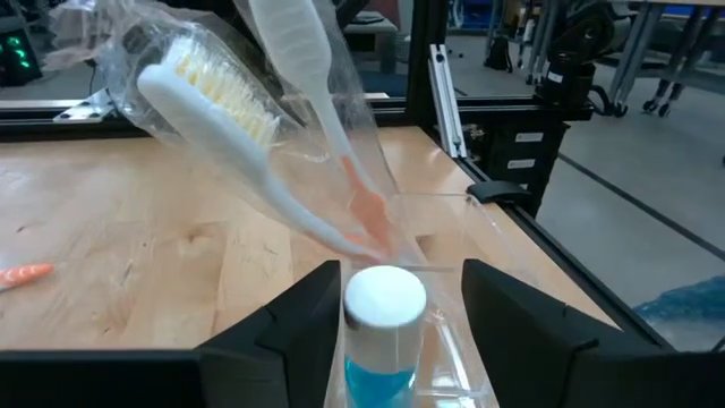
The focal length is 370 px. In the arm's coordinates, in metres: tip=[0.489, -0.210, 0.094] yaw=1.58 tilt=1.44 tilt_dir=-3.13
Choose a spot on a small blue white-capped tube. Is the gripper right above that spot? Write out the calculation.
Small blue white-capped tube: pixel (383, 339)
Spot straight below the gripper: below the image
Error right in the image ≈ -0.006 m
Error up in the image ≈ -0.023 m (measured in the arm's xy plane; from this camera angle, the point appears above the landing spot)
Image right, in the arm's axes = (cos(yaw), sin(yaw)) = (cos(1.58), sin(1.58)) = (-0.009, 1.000)
Image up, in the arm's axes = (-sin(yaw), cos(yaw)) = (-1.000, -0.009)
Move = error right * image right + error up * image up = -0.006 * (-0.009, 1.000) + (-0.023) * (-1.000, -0.009) = (0.023, -0.006) m
Goal = tip + move = (0.489, -0.210) + (0.023, -0.006) = (0.512, -0.216) m
Length of the move = sqrt(0.023^2 + (-0.006)^2) = 0.024 m
Lined up (within 0.02 m)? 0.024 >= 0.02, so no
